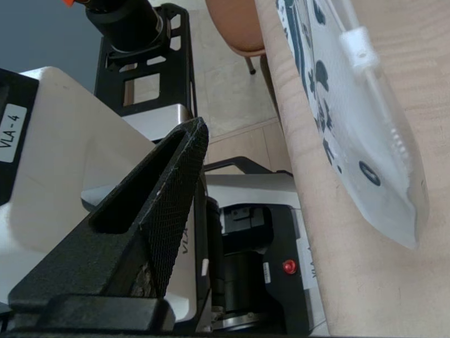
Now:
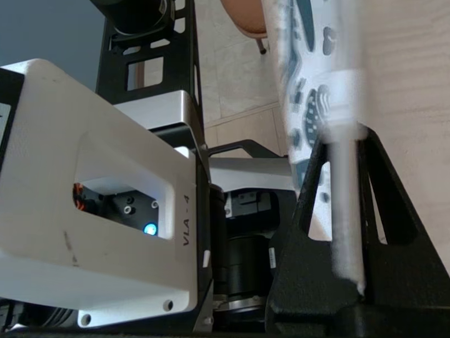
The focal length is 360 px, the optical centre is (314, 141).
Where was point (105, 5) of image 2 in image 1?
[104, 24]
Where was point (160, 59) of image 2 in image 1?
[156, 76]
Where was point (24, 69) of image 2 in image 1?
[38, 75]
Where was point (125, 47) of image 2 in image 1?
[122, 65]
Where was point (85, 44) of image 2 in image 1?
[77, 65]
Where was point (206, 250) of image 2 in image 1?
[205, 258]
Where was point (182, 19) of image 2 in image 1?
[178, 37]
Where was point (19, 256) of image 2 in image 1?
[33, 251]
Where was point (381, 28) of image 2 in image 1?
[373, 37]
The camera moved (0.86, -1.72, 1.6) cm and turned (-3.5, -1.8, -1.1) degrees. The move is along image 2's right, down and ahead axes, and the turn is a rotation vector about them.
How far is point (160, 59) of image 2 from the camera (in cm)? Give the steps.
Match in image 1: (156, 76)
Lens distortion: small
Without the rotation = (156, 76) rotated by (3.5, 1.8, 1.1) degrees = (169, 51)
Disparity in x = 169 − 160 = 9 px, too small to triangulate
Depth ≈ 57.3 cm
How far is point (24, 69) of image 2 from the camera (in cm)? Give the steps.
Match in image 1: (38, 75)
Lens distortion: small
Without the rotation = (38, 75) rotated by (3.5, 1.8, 1.1) degrees = (54, 49)
Disparity in x = 54 − 24 = 30 px
Pixels from centre = 54 − 314 = -260 px
Depth = (focal length × move right − pixels from centre × move ahead) / disparity = (360 × 0.86 − (-260) × 1.6) / 30 = (309.6 − (-416)) / 30 = 725.6 / 30 = 24.2 cm
